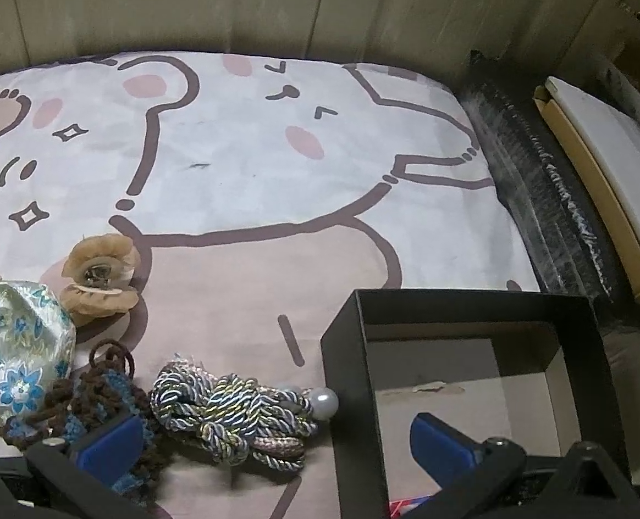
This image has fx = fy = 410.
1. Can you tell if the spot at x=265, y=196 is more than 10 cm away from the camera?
yes
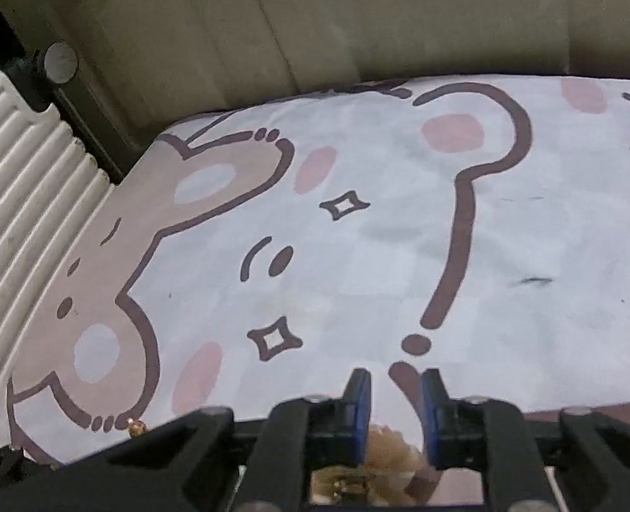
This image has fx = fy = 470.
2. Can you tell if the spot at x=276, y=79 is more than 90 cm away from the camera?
no
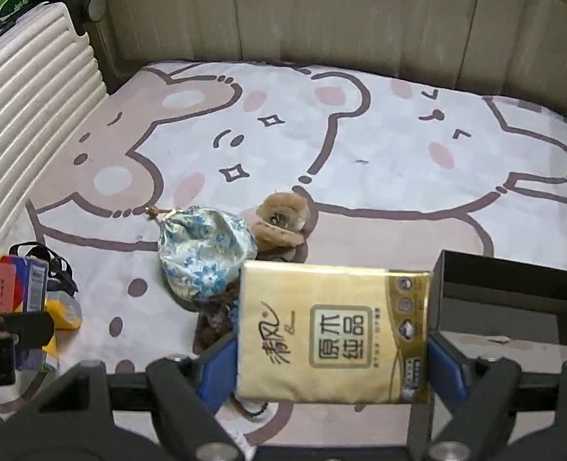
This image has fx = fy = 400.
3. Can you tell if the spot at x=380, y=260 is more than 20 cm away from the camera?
yes
